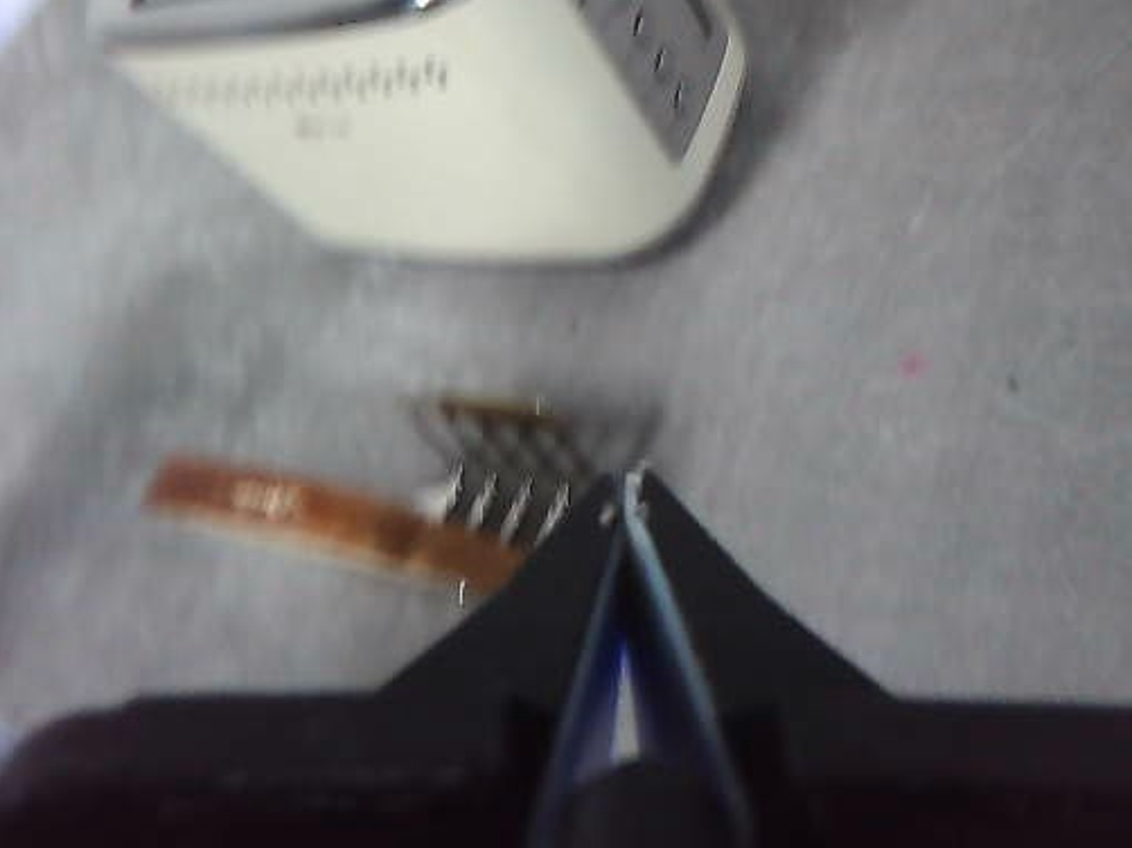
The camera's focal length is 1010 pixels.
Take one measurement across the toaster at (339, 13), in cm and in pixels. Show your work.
Actual size ≈ 27.3 cm
Opposite edges: (91, 13), (729, 13)
Apparent size = 729 - 91 = 638 px
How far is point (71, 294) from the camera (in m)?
0.661
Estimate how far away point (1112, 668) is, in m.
0.312
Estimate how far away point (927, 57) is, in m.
0.470
